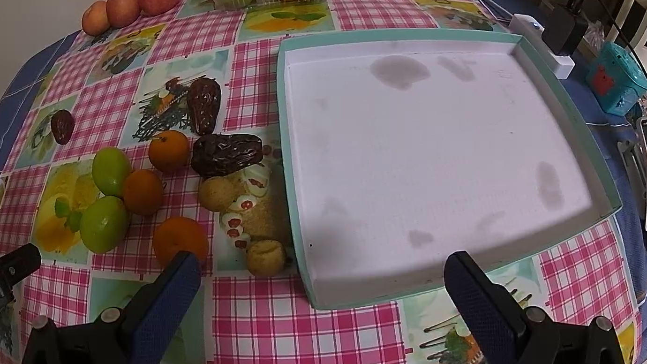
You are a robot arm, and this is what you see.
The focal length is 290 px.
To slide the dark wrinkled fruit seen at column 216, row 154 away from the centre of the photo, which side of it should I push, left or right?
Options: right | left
right
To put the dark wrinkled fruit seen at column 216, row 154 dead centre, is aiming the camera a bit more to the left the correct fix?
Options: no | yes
yes
